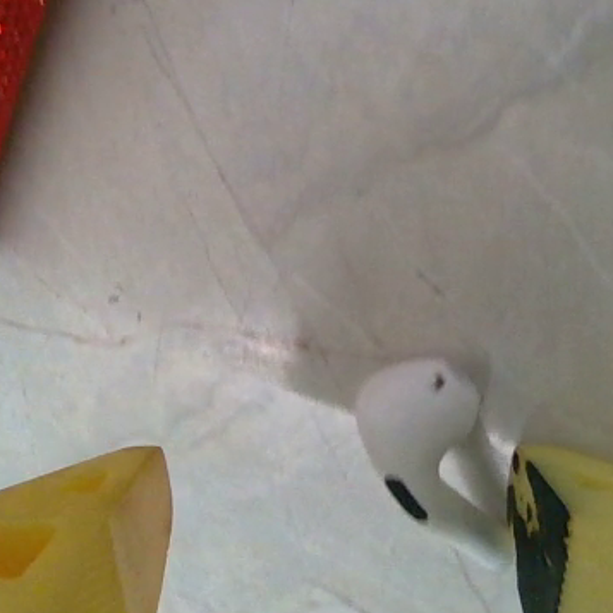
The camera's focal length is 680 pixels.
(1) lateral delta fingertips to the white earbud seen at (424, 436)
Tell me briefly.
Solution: 1 cm to the right, approximately.
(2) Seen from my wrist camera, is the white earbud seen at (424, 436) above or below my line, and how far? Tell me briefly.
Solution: 1 cm up in the wrist view.
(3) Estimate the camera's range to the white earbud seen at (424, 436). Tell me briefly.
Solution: Somewhere near 9 cm.
